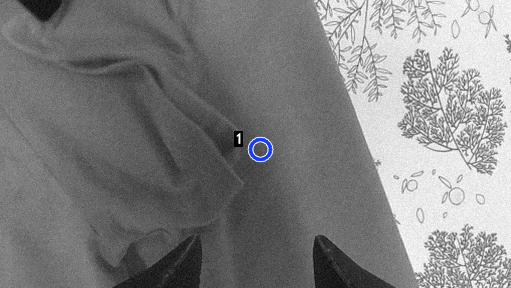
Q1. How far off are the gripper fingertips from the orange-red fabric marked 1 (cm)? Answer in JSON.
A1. {"answer_cm": 5.9}

